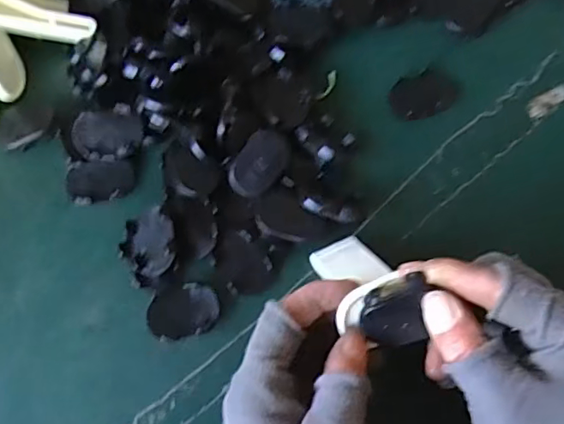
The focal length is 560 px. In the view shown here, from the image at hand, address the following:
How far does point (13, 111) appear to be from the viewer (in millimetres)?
388

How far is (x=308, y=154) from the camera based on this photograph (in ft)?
1.17

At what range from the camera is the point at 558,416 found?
236 mm

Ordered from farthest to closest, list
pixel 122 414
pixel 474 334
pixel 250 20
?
pixel 250 20 > pixel 122 414 > pixel 474 334

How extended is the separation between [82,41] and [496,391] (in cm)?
32.6

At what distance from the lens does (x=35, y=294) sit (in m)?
0.35

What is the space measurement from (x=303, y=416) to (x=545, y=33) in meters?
0.32

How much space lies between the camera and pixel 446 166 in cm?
36.6

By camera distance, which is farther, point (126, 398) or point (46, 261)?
point (46, 261)

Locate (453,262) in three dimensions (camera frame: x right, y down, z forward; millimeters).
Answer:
(81, 24, 264)

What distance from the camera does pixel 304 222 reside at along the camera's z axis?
344 millimetres

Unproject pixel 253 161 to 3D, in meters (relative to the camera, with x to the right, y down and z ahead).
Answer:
(-0.018, -0.032, 0.353)

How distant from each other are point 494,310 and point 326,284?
0.08m

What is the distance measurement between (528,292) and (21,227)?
30.5 cm

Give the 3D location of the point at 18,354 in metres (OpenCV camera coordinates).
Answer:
(-0.159, 0.085, 0.337)

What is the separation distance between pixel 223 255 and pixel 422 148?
0.15m

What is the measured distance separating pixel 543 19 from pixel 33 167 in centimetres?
37.1

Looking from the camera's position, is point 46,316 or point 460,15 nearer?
point 46,316

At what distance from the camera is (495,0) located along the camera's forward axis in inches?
15.78

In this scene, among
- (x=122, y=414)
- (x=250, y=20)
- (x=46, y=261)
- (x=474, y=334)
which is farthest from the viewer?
(x=250, y=20)

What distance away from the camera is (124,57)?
36.5cm

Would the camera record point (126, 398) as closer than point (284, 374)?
No

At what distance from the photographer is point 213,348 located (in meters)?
0.33
